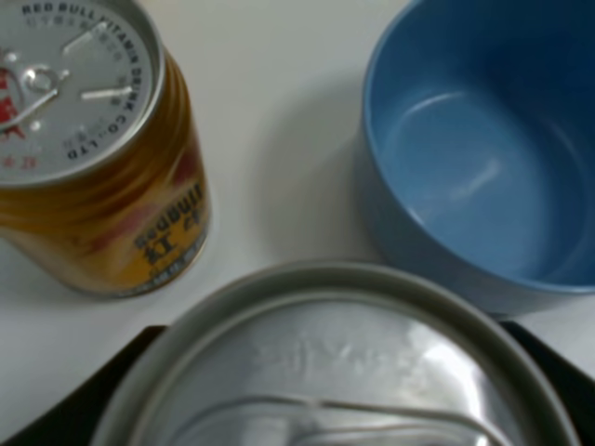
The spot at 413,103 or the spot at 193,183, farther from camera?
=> It's the spot at 413,103.
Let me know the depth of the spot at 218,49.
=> About 27.3cm.
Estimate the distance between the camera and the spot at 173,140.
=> The depth is 15.0cm.
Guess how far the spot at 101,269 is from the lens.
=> Maybe 18.0cm.
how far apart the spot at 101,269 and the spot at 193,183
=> Best guess: 4.0cm.
